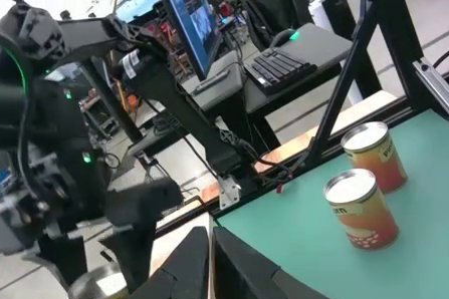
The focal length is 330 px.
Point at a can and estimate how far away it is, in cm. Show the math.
Pixel: (354, 196)
Opposite edges: (343, 171), (378, 249)
Size in pixels = sqrt((378 - 343)**2 + (249 - 171)**2) = 85 px
Real size ~ 11.8 cm
Depth = focal length * real size / size in pixels = 330 * 11.8 / 85 = 45.8 cm
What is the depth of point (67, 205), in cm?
26.8
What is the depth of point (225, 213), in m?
0.75
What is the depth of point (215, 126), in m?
0.63
